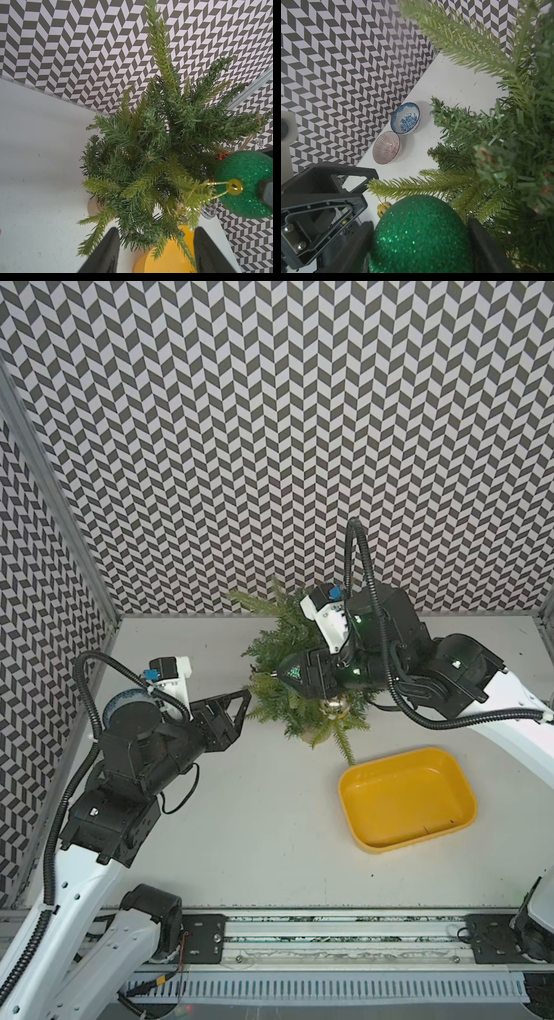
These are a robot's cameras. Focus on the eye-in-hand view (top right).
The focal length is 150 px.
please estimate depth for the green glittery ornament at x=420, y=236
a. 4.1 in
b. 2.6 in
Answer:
b
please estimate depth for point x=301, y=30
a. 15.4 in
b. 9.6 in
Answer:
a
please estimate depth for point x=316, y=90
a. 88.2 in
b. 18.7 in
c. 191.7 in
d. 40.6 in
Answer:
b
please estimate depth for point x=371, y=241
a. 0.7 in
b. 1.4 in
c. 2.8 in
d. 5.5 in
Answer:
c
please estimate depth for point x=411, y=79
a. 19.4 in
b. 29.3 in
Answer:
b
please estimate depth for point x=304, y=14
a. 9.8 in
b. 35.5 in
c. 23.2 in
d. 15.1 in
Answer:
d
